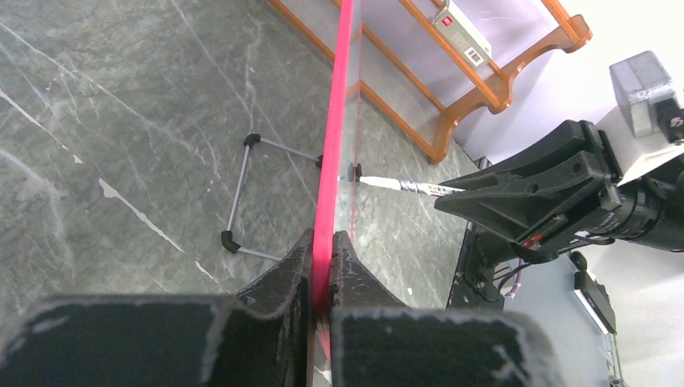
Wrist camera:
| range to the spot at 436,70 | 0.686 m |
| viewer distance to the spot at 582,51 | 0.638 m |
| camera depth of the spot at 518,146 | 0.800 m |
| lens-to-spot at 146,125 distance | 0.358 m |
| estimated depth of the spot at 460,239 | 0.633 m |
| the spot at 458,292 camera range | 0.561 m |
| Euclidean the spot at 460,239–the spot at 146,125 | 0.524 m |
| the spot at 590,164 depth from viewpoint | 0.241 m |
